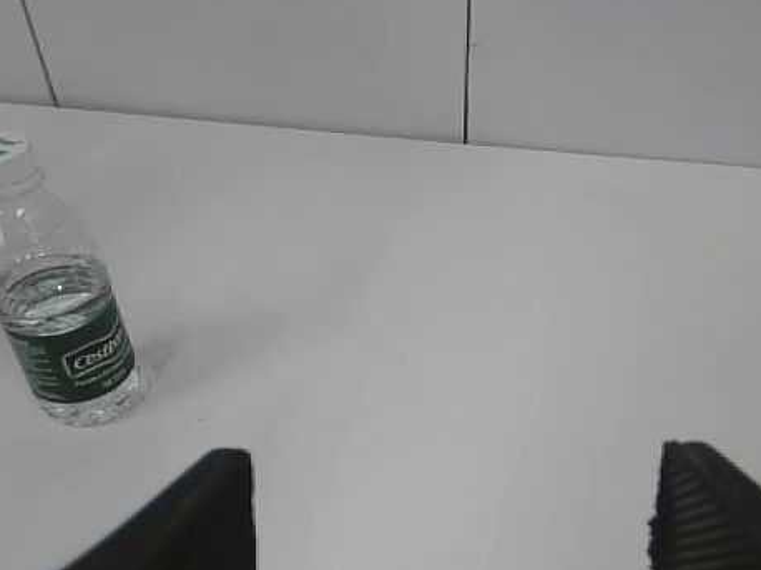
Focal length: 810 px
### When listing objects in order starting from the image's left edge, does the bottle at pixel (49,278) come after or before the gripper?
before

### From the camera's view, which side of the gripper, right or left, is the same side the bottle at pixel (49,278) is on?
left

